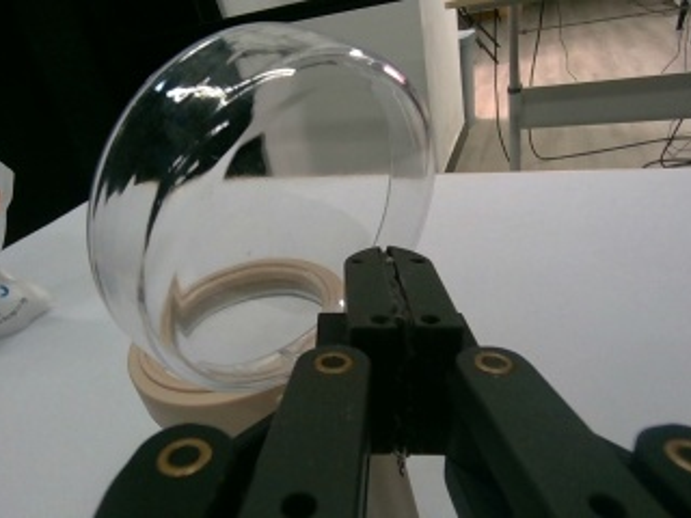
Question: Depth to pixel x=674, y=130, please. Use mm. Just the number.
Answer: 2062

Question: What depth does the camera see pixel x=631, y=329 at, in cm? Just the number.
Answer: 25.2

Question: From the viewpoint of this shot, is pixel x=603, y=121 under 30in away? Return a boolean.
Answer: false

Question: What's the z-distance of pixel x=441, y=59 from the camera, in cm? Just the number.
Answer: 186.4

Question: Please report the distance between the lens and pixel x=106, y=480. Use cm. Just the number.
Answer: 23.2

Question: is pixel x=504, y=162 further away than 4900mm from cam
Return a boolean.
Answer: false

